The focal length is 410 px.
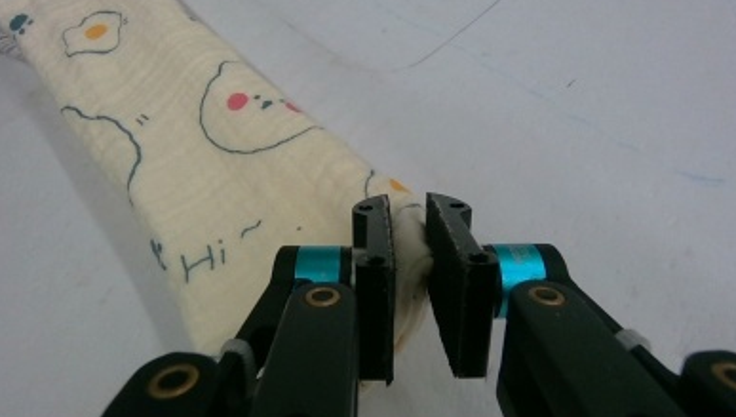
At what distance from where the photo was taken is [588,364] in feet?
0.174

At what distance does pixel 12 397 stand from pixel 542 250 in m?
0.182

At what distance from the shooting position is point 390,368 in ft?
0.253

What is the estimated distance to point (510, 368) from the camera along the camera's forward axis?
68mm

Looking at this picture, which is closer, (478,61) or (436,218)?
(436,218)

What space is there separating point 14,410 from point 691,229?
0.237 m

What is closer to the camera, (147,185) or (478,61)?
(147,185)

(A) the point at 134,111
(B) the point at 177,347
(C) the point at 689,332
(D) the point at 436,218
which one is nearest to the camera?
(D) the point at 436,218

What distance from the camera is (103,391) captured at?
5.47 inches

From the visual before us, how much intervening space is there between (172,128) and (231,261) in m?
0.064

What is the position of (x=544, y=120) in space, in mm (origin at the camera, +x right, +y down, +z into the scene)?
(68, -34, 160)

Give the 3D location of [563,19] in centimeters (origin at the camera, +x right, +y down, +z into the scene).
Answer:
(8.6, -8.3, 18.3)

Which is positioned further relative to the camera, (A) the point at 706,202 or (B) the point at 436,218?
(A) the point at 706,202

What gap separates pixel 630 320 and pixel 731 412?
3.37 inches

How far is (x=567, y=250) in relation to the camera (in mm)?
136

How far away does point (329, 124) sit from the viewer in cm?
17.6

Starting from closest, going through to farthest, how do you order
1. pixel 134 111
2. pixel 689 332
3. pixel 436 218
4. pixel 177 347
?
1. pixel 436 218
2. pixel 689 332
3. pixel 177 347
4. pixel 134 111

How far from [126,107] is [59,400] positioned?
110 mm

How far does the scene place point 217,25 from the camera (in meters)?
0.221

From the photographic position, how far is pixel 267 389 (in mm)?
49

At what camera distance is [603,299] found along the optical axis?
128 millimetres

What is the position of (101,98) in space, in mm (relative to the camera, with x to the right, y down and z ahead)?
(-110, -46, 170)

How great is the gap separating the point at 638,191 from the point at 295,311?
132 millimetres
